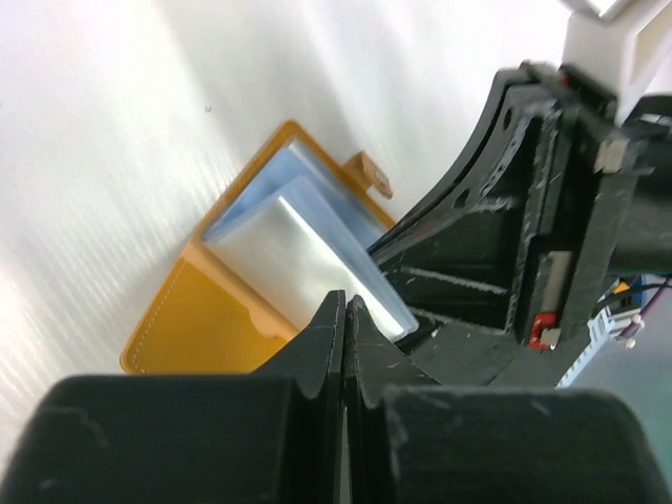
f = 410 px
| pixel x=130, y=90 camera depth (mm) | 184 |
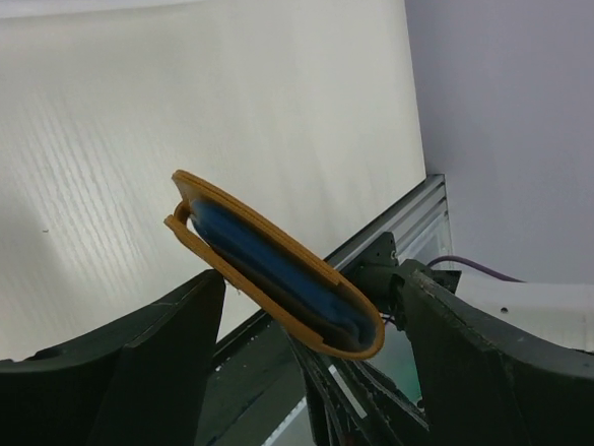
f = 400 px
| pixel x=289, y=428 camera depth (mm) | 456 |
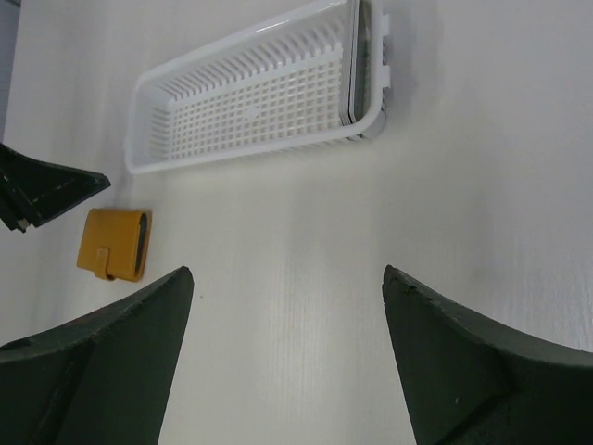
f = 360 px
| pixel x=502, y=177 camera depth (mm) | 220 |
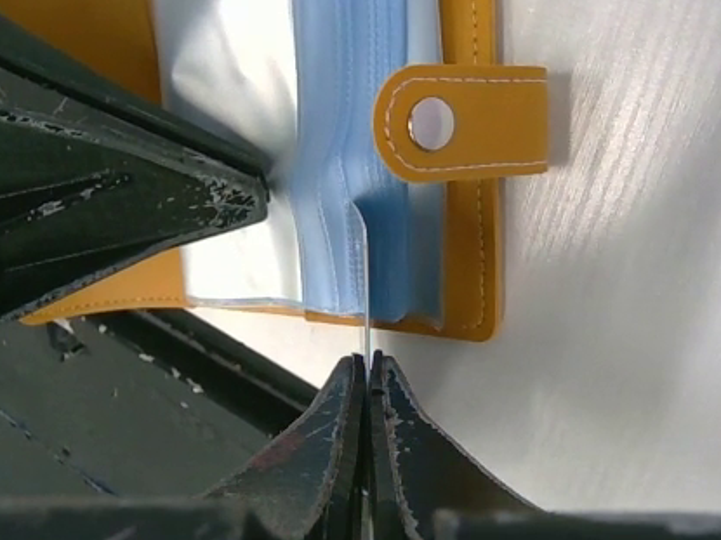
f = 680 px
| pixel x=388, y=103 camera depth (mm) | 126 |
